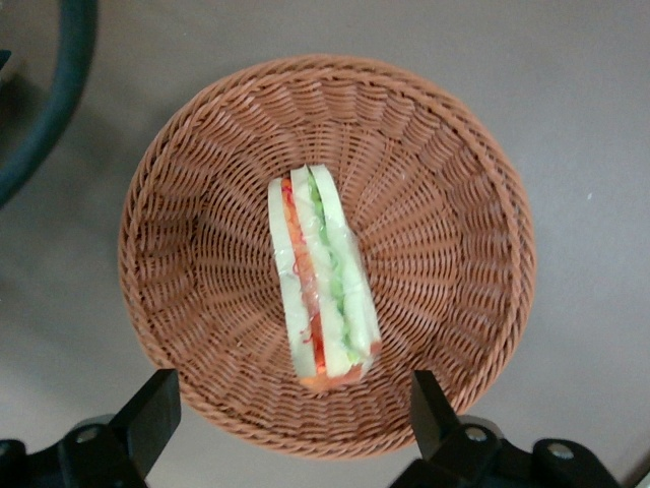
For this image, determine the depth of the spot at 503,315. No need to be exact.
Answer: around 27 cm
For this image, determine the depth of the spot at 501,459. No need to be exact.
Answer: around 10 cm
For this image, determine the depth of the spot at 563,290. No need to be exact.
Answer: around 32 cm
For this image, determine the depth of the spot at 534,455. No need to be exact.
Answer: around 10 cm
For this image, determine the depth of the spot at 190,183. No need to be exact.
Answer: around 30 cm
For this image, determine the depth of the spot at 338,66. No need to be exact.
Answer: around 25 cm
